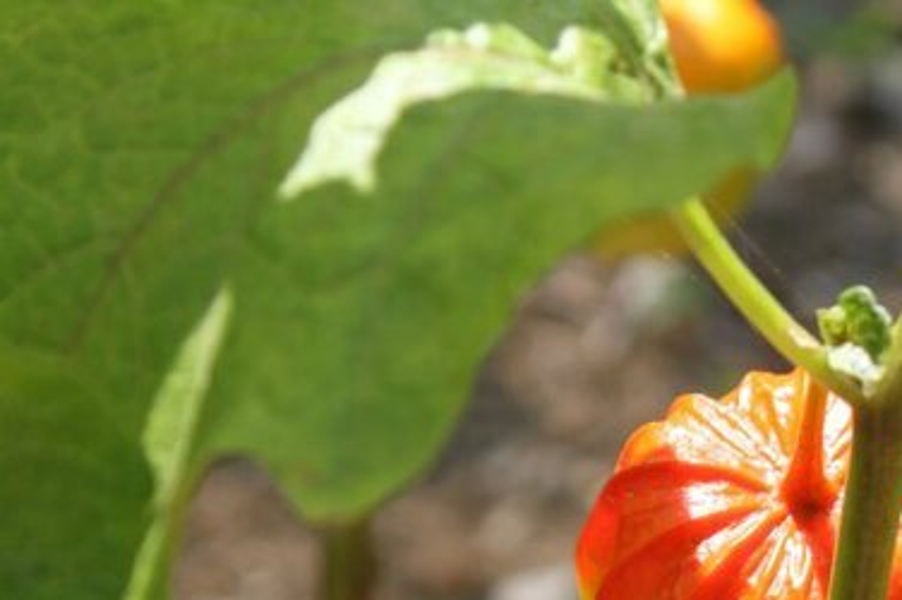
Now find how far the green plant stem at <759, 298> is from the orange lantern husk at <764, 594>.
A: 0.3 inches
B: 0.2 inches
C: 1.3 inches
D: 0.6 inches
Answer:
C
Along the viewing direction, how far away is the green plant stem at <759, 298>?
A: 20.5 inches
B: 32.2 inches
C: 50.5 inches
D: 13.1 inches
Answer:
D
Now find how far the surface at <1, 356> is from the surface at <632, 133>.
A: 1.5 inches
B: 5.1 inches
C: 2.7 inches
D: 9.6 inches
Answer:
C
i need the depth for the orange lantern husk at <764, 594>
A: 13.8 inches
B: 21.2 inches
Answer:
A
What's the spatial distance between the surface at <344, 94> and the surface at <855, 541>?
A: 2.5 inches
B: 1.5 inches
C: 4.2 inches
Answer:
A
